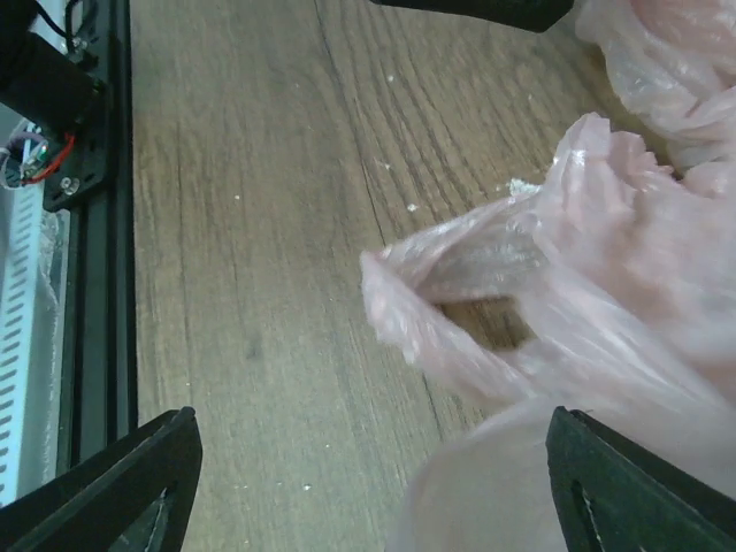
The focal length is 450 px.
Operator: Depth to the surface at [253, 258], please. Answer in inches.
Robot: 11.1 in, roughly.
Operator: Give me the depth of the surface at [376, 346]. Answer in inches.
Robot: 9.1 in from the camera.
Operator: How far does the camera sit from the surface at [175, 376], in inches?
Robot: 10.7 in from the camera.
